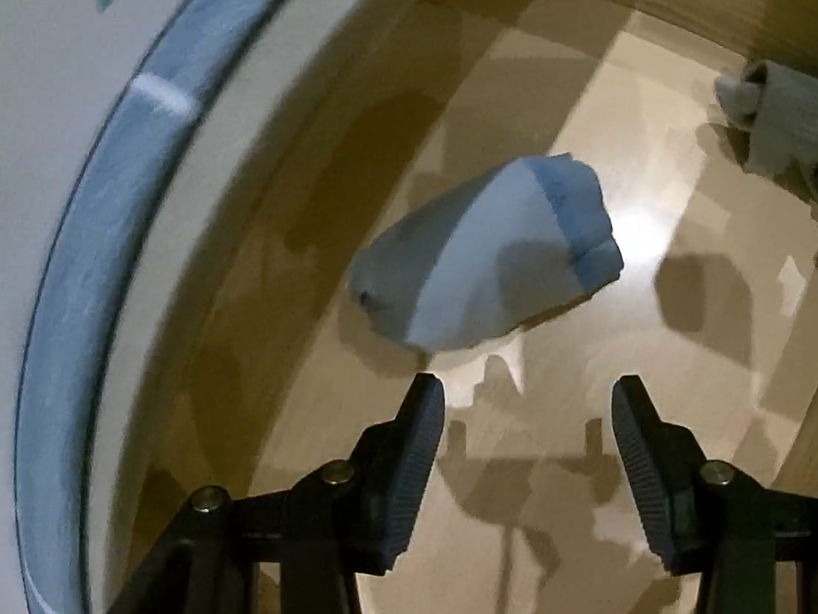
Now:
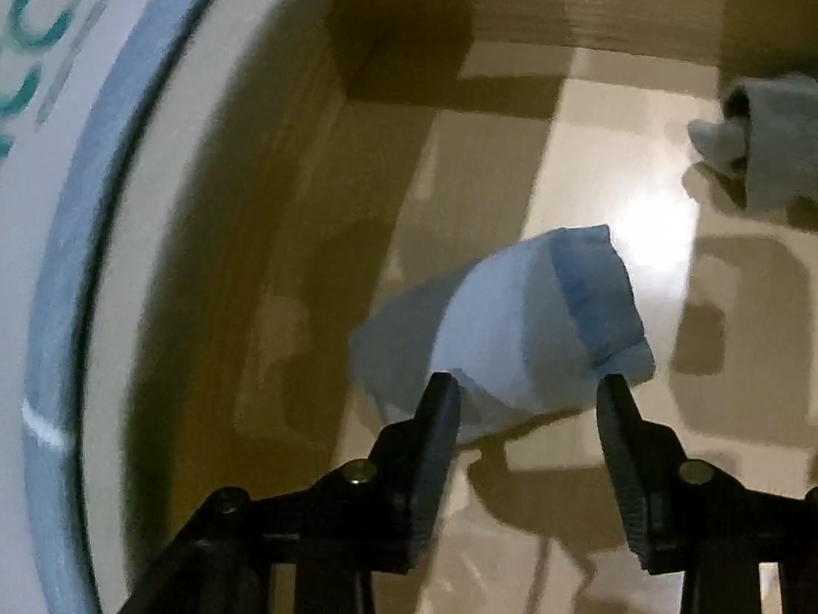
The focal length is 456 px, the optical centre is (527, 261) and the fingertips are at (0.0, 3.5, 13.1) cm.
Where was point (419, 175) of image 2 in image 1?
[470, 81]
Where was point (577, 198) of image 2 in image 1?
[606, 128]
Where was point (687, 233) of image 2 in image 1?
[691, 178]
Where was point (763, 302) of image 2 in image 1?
[745, 244]
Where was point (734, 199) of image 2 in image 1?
[737, 155]
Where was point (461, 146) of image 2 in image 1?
[514, 65]
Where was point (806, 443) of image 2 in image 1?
[763, 370]
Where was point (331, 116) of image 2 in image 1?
[403, 10]
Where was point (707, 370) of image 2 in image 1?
[685, 290]
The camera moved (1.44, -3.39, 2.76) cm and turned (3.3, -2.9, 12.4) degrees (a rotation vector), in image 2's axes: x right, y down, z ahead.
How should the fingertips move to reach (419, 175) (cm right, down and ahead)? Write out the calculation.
Same point in image 1: (470, 81)
Lens distortion: too large to triangulate
Estimated depth ~ 19.8 cm
Right of the camera ~ -4.8 cm
Down from the camera ~ -3.9 cm
From the fingertips = (right, down, depth) - fingertips = (-4.8, -3.9, 19.8) - (0.0, 3.5, 13.1) = (-4.8, -7.4, 6.7) cm
If I closed now, would that point be between the fingertips? no
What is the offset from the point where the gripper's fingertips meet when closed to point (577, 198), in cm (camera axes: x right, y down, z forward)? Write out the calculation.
Same point in image 1: (606, 128)
Lens distortion: too large to triangulate
Estimated depth ~ 18.1 cm
Right of the camera = (x - centre x) * depth / focal length = (577 - 527) * 18.1 / 456 = 2.0 cm
Down from the camera = (y - centre y) * depth / focal length = (198 - 261) * 18.1 / 456 = -2.5 cm
From the fingertips = (right, down, depth) - fingertips = (2.0, -2.5, 18.1) - (0.0, 3.5, 13.1) = (2.0, -6.0, 5.0) cm
If I closed now, would that point be between the fingertips? no
